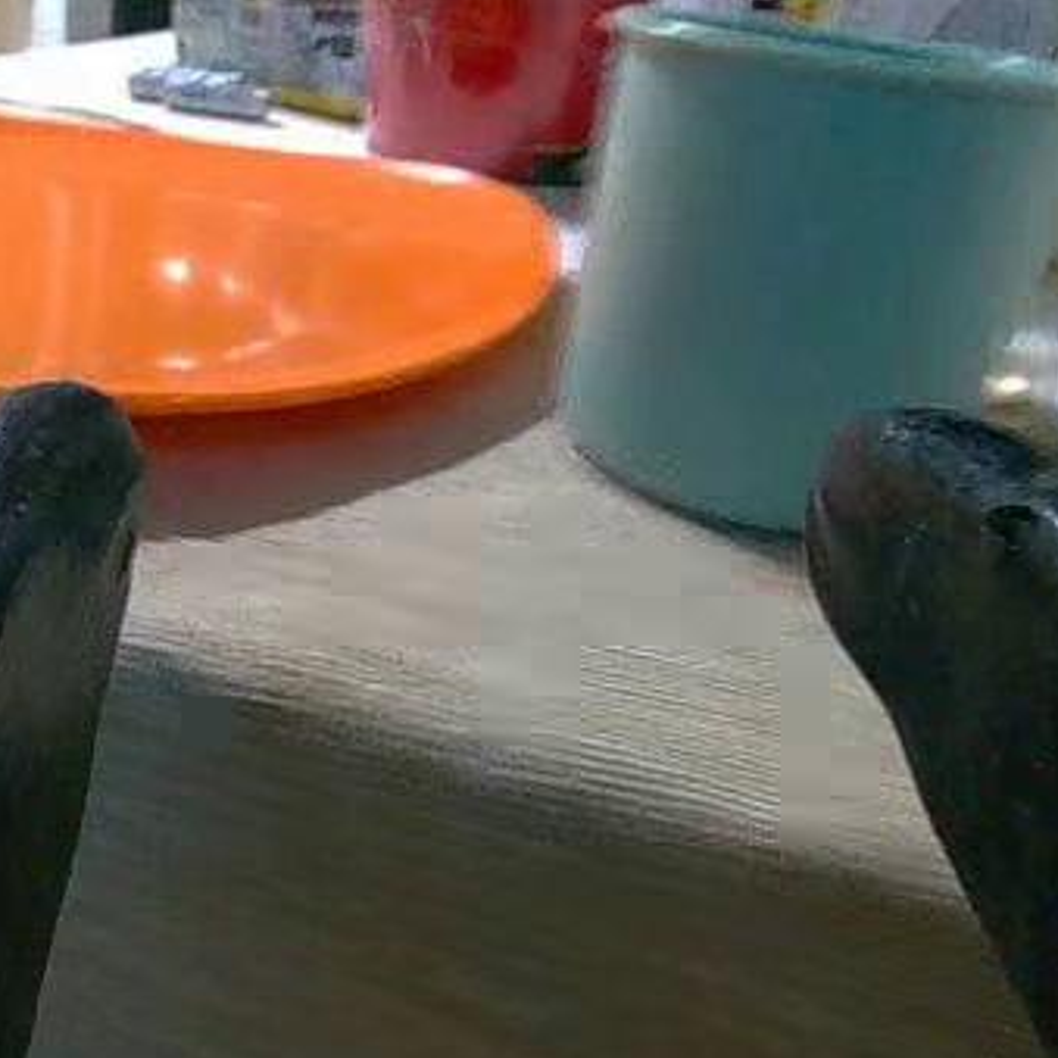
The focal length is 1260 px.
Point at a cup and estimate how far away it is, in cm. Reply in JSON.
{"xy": [822, 216], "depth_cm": 19.9}
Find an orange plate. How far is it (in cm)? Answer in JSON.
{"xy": [357, 254], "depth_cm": 33.8}
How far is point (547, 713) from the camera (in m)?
0.158
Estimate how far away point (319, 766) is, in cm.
15.6
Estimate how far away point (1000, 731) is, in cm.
7.6
